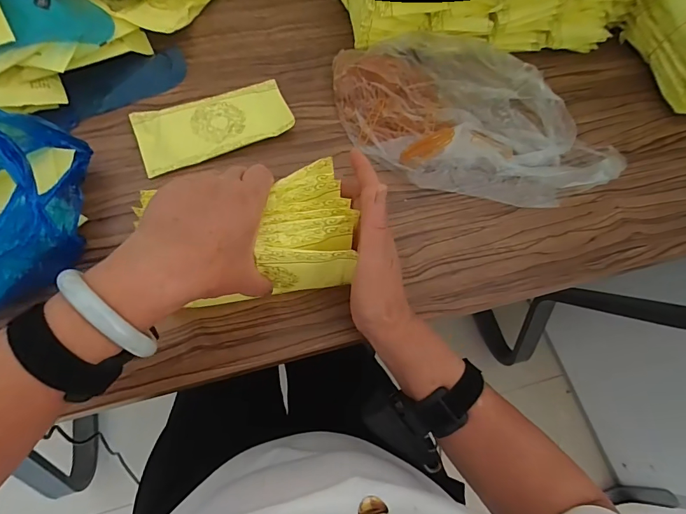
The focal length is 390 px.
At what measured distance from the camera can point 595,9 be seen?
531 mm

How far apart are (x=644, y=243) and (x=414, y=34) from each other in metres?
0.367

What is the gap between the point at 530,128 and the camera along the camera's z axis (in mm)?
455

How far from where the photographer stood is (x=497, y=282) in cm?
40.7

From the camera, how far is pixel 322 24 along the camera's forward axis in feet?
1.843

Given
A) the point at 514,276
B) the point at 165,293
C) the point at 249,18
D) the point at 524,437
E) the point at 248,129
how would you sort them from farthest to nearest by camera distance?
the point at 249,18 > the point at 248,129 > the point at 514,276 > the point at 524,437 > the point at 165,293

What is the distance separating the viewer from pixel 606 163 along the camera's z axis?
425 millimetres

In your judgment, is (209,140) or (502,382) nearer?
(209,140)

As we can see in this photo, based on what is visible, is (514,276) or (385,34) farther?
(385,34)

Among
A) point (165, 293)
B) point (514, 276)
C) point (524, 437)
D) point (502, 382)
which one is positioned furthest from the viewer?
point (502, 382)

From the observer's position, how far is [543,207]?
44.6 centimetres

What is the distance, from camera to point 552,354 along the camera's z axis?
1175 millimetres

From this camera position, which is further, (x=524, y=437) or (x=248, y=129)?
(x=248, y=129)

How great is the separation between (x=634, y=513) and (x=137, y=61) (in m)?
1.545

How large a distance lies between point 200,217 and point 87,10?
0.380 metres

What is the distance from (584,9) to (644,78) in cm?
13.2

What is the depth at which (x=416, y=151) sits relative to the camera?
1.492 feet

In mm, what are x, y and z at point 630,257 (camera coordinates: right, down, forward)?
(313, 0, 429)

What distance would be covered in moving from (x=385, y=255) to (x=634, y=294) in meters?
0.581

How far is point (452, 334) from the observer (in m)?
1.149

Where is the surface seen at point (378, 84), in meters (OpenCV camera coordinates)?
(0.043, -0.208, 0.476)

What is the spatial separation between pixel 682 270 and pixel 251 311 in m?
0.613

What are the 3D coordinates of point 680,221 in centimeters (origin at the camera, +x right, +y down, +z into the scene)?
(38.2, -4.1, 44.5)
